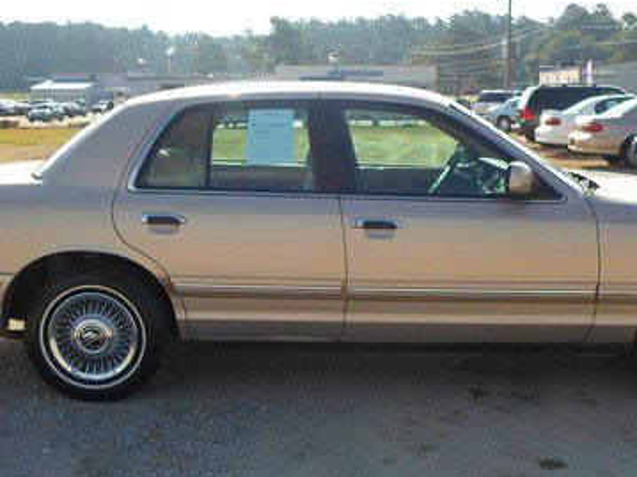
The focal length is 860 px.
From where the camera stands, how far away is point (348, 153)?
450cm

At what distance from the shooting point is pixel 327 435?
4179 mm

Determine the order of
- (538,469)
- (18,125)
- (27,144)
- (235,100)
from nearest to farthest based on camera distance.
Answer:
(538,469) → (235,100) → (27,144) → (18,125)

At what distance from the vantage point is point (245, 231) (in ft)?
14.3

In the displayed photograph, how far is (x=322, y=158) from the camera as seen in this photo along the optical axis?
14.7ft

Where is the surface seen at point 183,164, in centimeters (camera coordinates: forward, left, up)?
(454, 71, 39)

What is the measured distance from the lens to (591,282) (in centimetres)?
436

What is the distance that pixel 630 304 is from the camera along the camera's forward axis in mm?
4413

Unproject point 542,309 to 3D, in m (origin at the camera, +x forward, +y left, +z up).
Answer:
(4.41, -1.15, -0.36)

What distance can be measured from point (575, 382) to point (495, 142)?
4.90 feet

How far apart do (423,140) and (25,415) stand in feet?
8.36

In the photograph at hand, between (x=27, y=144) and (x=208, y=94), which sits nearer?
(x=208, y=94)

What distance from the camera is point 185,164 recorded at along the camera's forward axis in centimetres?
454

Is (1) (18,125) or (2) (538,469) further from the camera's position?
(1) (18,125)

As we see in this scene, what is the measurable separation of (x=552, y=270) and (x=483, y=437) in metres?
0.91

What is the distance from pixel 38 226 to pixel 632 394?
10.8 ft

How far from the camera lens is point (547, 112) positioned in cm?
2052

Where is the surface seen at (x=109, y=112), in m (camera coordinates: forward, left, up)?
(4.69, 1.13, 0.68)

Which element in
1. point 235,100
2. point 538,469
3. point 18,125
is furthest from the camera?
point 18,125

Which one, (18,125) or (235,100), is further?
(18,125)

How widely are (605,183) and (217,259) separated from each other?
90.0 inches

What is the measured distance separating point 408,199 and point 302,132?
2.25 feet

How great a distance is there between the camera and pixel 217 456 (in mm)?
3947
